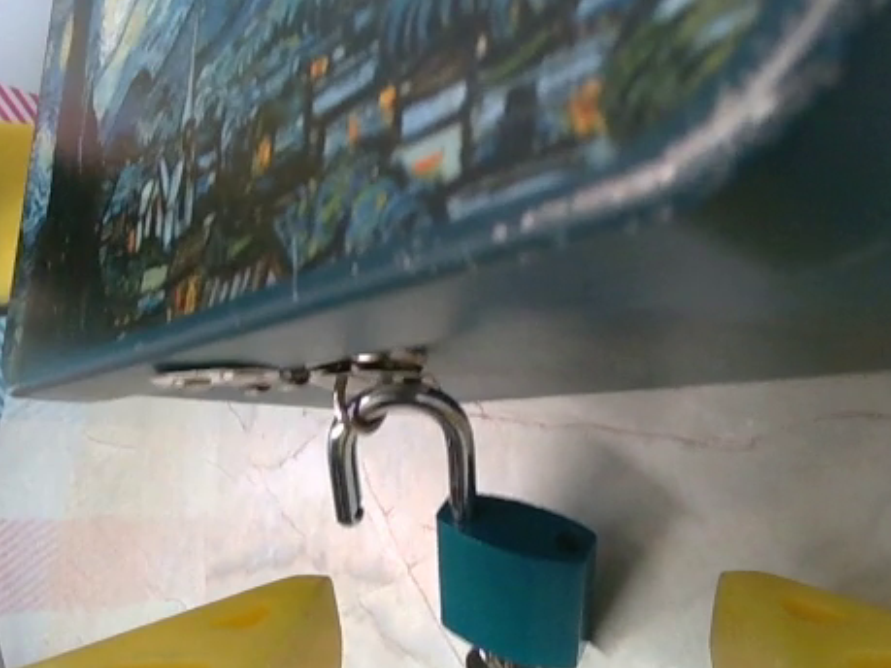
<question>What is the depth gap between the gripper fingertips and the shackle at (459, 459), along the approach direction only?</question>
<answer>Roughly 2.4 centimetres.</answer>
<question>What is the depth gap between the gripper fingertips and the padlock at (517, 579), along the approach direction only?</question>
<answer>Roughly 1.5 centimetres.</answer>
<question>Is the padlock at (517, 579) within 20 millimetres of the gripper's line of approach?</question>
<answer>Yep.</answer>
